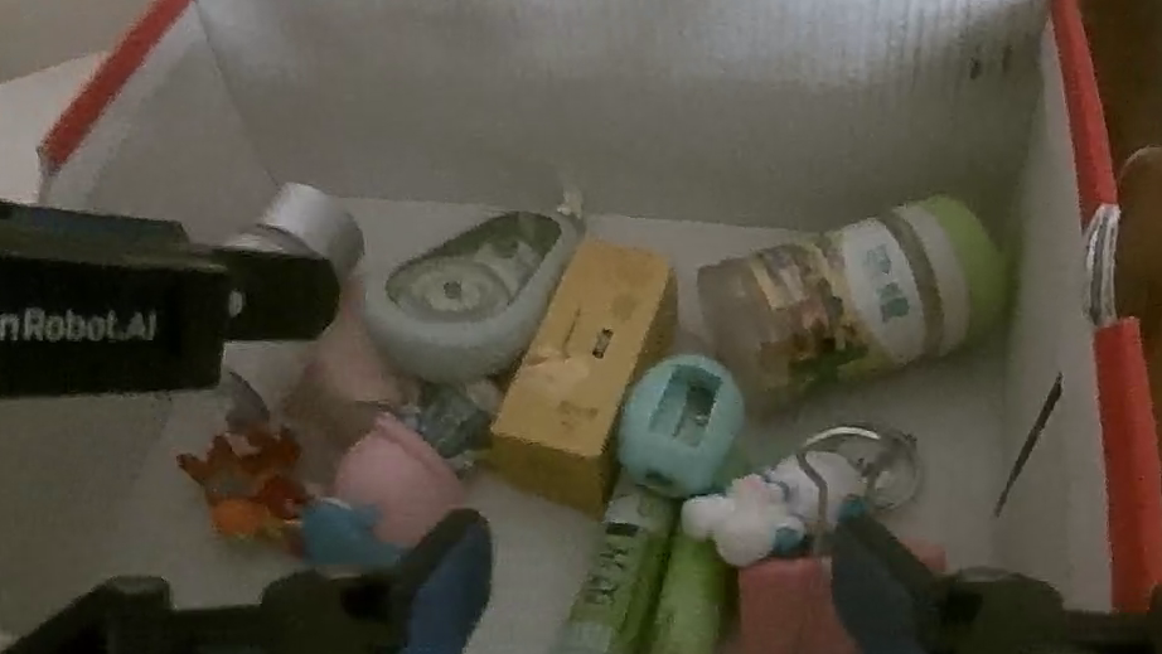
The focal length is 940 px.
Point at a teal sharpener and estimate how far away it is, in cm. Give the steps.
Position in the image: (681, 416)
Edges: (665, 496), (697, 353)
Apparent size = sqrt((697 - 665)^2 + (496 - 353)^2) = 147 px
Real size: about 3.8 cm
Distance = focal length * real size / apparent size = 940 * 3.8 / 147 = 24.3 cm
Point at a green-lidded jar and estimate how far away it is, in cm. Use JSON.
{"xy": [863, 292], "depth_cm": 24.6}
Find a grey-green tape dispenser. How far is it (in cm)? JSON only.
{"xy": [479, 292], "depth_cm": 26.1}
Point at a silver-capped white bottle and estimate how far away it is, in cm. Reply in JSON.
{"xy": [300, 214], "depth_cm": 25.7}
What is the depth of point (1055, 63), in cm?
21.5
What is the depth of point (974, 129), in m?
0.264
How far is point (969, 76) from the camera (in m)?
0.251
